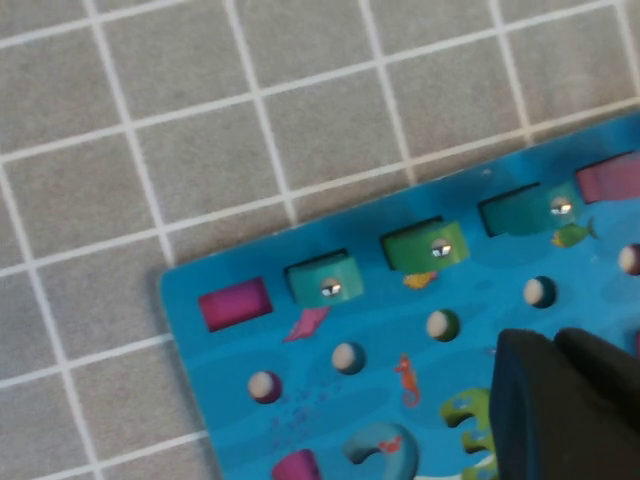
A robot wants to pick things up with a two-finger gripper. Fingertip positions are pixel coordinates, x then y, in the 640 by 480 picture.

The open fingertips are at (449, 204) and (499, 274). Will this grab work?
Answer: No

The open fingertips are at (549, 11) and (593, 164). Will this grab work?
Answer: No

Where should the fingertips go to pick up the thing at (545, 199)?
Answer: [[507, 163], [541, 256]]

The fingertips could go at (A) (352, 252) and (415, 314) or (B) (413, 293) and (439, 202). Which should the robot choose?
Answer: B

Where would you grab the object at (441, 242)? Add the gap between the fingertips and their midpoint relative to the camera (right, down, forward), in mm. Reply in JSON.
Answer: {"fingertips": [[405, 200], [433, 294]], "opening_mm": 36, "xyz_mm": [35, 0, 218]}

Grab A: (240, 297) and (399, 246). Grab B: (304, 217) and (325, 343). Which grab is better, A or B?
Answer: B

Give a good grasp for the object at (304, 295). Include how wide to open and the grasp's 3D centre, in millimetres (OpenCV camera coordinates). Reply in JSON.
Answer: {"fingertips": [[309, 231], [335, 326]], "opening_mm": 35, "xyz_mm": [1, 12, 216]}

